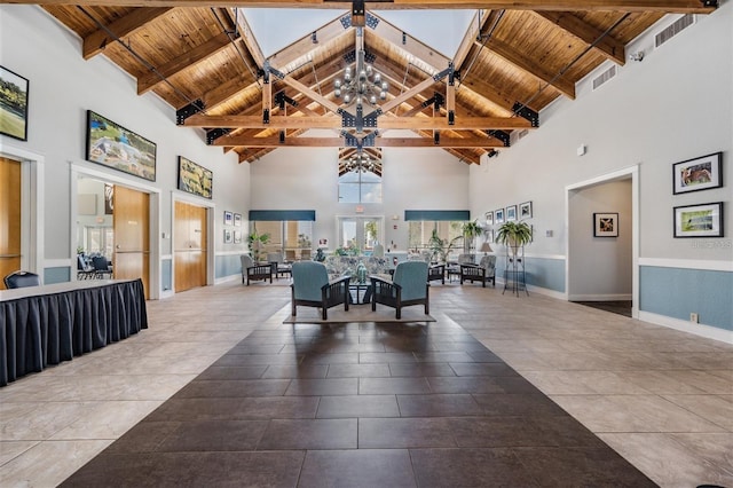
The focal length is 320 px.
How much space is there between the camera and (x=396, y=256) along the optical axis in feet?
39.1

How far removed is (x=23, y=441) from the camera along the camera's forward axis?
1.81 meters

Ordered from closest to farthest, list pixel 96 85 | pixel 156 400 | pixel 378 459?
1. pixel 378 459
2. pixel 156 400
3. pixel 96 85

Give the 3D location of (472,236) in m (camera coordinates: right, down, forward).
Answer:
(3.47, -0.24, 10.49)

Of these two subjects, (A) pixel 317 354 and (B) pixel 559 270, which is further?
(B) pixel 559 270

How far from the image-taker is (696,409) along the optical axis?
2.16 m

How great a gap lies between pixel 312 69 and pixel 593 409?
869 centimetres

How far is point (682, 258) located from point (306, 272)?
15.8ft

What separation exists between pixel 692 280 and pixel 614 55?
3429mm

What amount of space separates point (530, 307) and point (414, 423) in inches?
176

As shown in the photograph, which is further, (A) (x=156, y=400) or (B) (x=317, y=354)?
(B) (x=317, y=354)

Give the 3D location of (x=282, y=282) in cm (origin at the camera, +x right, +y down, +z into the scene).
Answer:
(-252, 115, 956)

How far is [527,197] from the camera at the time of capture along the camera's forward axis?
305 inches

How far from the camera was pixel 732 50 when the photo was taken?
11.3 ft

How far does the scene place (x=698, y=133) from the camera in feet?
12.4

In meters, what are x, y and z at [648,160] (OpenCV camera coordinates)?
(3.92, -1.15, 4.44)

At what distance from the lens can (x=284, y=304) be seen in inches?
235

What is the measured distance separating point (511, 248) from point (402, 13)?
5.72 m

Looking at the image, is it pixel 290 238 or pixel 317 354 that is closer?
pixel 317 354

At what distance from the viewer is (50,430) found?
1.92m

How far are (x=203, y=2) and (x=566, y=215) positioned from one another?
6.66 m

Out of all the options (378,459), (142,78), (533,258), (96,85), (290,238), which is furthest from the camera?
(290,238)

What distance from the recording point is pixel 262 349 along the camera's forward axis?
338 centimetres
